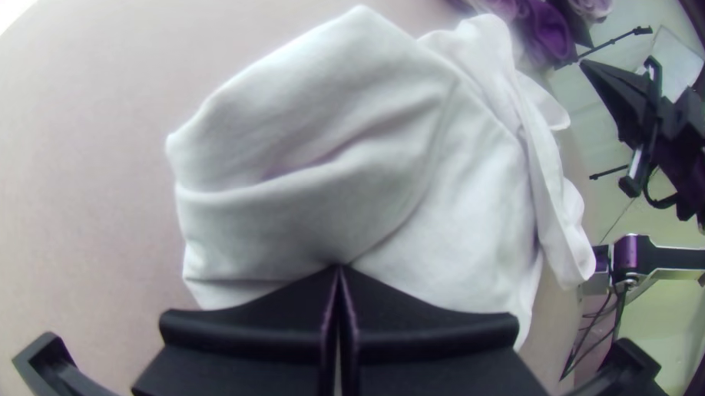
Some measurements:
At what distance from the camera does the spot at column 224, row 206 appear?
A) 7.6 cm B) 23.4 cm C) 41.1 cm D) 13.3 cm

A)

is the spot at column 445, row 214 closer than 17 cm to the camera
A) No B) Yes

B)

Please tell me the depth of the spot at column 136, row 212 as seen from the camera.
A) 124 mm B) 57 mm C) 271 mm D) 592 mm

B)

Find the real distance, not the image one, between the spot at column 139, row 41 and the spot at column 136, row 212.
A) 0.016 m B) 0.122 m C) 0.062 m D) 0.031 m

C)

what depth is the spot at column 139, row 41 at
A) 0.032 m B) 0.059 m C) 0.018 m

B)

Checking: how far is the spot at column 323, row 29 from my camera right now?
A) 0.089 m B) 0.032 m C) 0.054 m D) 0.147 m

A)

